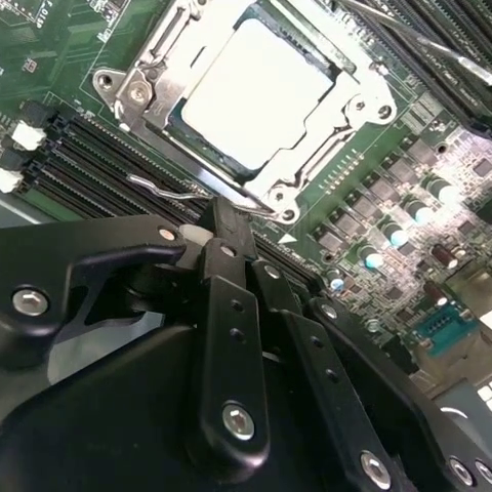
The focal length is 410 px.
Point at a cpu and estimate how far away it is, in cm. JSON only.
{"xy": [263, 92], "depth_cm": 15.0}
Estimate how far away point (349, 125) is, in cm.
16.0
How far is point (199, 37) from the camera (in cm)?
14.1
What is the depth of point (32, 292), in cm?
7.5
